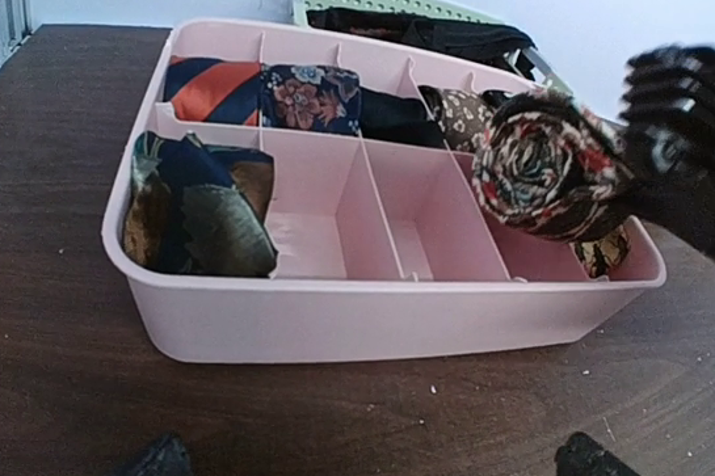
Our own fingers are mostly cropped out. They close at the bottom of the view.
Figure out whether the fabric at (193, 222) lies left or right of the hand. left
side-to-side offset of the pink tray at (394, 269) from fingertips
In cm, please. 0.9 centimetres to the right
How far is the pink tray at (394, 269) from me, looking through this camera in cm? around 20.1 centimetres
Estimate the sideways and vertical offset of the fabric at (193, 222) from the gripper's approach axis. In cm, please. 6.9 centimetres to the left and 2.6 centimetres up
